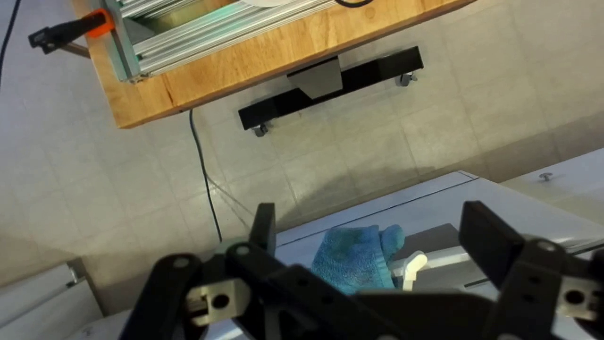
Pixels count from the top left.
1. Compute the norm of the vector from the spot at x=573, y=224 to the spot at x=253, y=83. Answer in m. Leave out the unit.
0.53
2. Compute the norm of the vector from the spot at x=20, y=267 to the spot at x=52, y=216. Answer in m. Leave out the unit.
0.30
3. Compute the norm of the vector from the spot at x=10, y=95 to the spot at x=209, y=144. Answer in m. Leave out the unit.
0.88
4. What's the range from the camera to the spot at x=220, y=131 (m)? Leave out the unit.
1.31
